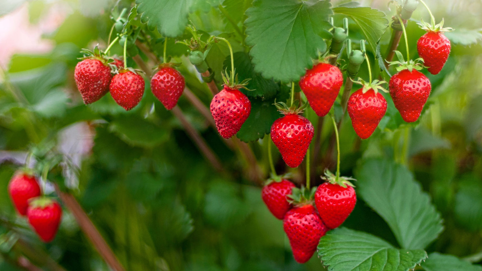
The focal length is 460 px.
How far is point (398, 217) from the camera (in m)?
0.401
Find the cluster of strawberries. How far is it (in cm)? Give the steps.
Position in the image: (124, 82)
Endpoints: (74, 74), (183, 90)
Size in pixels = √((183 - 74)² + (90 - 74)²) = 110 px
Real size ≈ 7.8 cm
Distance from the camera = focal length · real size / size in pixels = 460 · 7.8 / 110 = 32.6 cm
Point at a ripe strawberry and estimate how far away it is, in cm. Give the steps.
Position in the image: (303, 231)
Endpoints: (303, 205), (304, 262)
Size in pixels = √((304 - 303)² + (262 - 205)²) = 57 px
Real size ≈ 4.1 cm
Distance from the camera = focal length · real size / size in pixels = 460 · 4.1 / 57 = 33.1 cm
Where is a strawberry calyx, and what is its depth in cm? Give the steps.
Position in the image: (407, 64)
Endpoints: (387, 61), (427, 67)
Size in pixels = √((427 - 387)² + (67 - 61)²) = 40 px
Real size ≈ 2.6 cm
Distance from the camera = focal length · real size / size in pixels = 460 · 2.6 / 40 = 29.9 cm
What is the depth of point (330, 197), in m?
0.320
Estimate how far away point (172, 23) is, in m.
0.283
